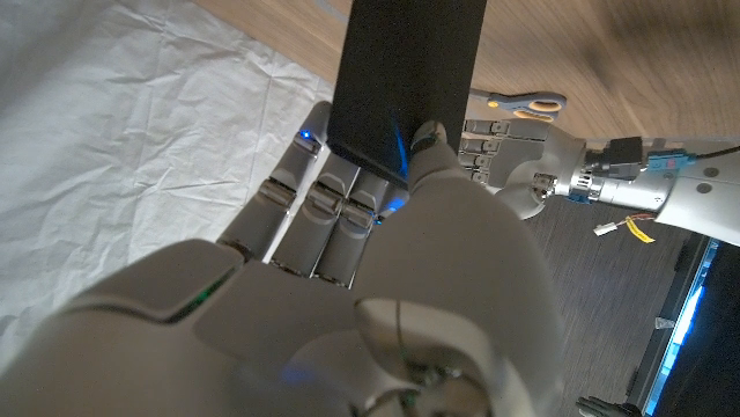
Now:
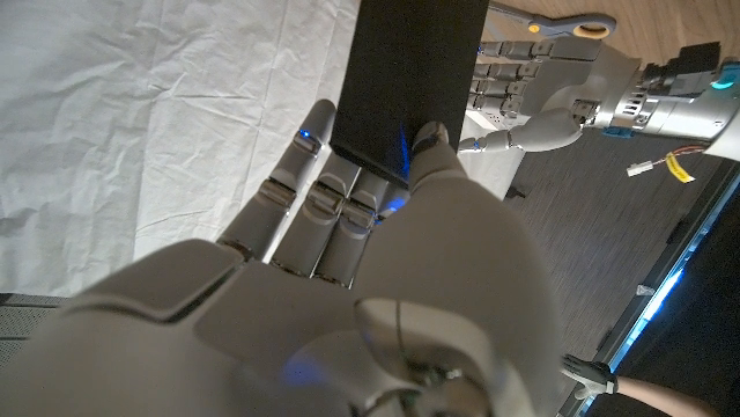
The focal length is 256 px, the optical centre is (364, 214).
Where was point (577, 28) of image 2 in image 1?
[532, 103]
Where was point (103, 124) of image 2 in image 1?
[89, 224]
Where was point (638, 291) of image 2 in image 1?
[657, 324]
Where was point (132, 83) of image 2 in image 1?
[118, 184]
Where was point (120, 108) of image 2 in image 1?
[106, 207]
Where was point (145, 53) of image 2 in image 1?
[132, 156]
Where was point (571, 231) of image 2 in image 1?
[575, 264]
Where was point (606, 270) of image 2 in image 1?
[618, 303]
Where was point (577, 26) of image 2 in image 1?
[531, 102]
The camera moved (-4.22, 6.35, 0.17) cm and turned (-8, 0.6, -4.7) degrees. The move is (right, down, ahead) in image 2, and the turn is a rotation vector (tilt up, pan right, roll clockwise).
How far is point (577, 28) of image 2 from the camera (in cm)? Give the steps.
Same point in image 1: (532, 103)
Lens distortion: small, but non-square pixels can throw off triangulation
Depth ≈ 40.0 cm
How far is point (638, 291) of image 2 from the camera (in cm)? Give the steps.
Same point in image 1: (657, 324)
Lens distortion: small, but non-square pixels can throw off triangulation
Depth ≈ 130.9 cm
